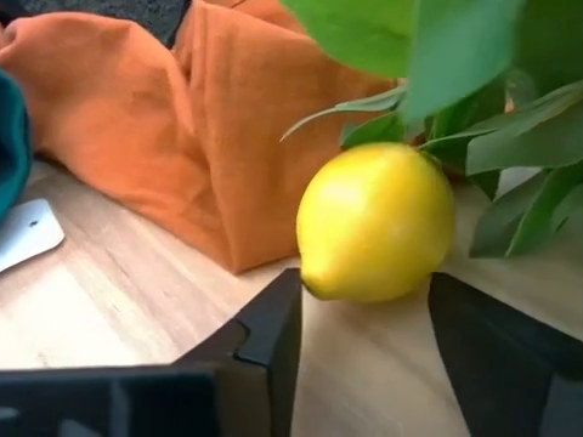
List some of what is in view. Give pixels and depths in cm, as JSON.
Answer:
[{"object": "orange cloth", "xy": [220, 134], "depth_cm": 12.5}]

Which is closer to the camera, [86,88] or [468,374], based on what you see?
[468,374]

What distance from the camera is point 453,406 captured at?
97 millimetres

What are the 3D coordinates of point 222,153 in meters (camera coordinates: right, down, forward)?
(-0.021, -0.020, 0.126)

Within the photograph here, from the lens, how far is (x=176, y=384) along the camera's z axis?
0.118 ft

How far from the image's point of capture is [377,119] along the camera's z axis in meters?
0.120

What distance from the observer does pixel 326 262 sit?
0.095 m

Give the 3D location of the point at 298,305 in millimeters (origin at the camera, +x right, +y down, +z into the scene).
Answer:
(2, 19, 87)

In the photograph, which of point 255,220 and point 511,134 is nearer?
point 511,134

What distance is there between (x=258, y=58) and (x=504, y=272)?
0.104m

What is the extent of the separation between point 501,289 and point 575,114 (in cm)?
6.8

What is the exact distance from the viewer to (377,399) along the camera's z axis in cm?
10.1

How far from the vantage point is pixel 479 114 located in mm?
91

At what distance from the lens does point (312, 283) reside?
9.7 cm

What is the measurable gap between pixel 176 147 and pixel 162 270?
5.5 centimetres

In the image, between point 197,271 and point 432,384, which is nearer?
point 432,384

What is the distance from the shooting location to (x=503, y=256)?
4.90 inches
